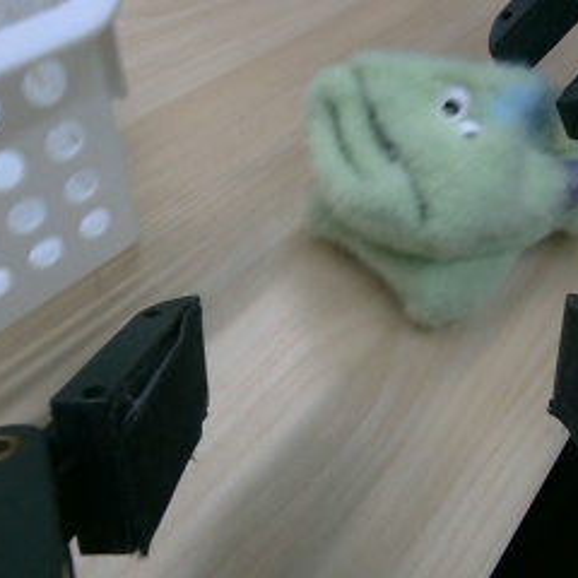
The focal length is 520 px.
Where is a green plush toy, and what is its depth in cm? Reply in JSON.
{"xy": [453, 174], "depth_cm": 14.1}
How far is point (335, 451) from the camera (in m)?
0.14
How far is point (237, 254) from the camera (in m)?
0.17
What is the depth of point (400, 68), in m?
0.15
